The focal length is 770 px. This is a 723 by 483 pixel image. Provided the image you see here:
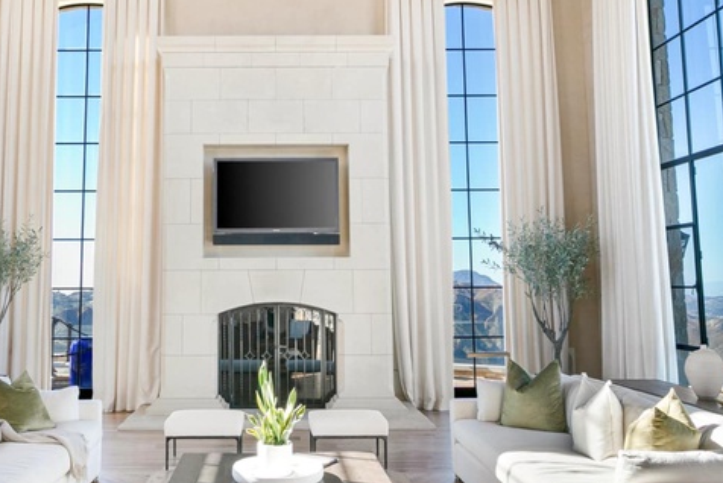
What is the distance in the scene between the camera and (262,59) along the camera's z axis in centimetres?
738

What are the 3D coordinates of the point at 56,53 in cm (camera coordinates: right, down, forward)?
(-323, -199, 780)

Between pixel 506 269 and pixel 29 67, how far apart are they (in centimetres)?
530

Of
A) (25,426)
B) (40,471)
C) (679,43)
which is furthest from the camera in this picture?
(679,43)

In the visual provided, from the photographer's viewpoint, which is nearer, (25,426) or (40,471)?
(40,471)

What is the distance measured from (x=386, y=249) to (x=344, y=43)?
6.73 feet

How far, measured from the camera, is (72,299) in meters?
7.87

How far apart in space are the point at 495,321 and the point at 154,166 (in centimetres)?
386

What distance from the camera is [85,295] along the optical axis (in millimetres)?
7880

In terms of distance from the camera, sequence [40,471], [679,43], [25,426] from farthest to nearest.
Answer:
[679,43]
[25,426]
[40,471]

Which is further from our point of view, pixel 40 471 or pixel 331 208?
pixel 331 208

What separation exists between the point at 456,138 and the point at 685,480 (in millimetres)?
5644

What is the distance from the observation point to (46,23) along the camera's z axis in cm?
768

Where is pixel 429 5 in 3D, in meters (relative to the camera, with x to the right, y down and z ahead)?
(0.68, -2.46, 8.02)

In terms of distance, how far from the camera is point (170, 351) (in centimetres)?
709

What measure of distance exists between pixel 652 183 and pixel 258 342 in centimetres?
373

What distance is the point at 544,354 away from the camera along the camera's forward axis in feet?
26.2

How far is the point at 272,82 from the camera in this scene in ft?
24.3

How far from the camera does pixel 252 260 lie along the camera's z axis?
730cm

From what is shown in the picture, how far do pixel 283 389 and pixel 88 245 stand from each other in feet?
8.45

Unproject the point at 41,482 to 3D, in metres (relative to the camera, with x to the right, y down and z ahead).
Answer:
(-1.54, 1.15, 3.62)

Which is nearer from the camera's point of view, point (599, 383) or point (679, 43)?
point (599, 383)

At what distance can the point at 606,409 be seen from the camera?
407 cm
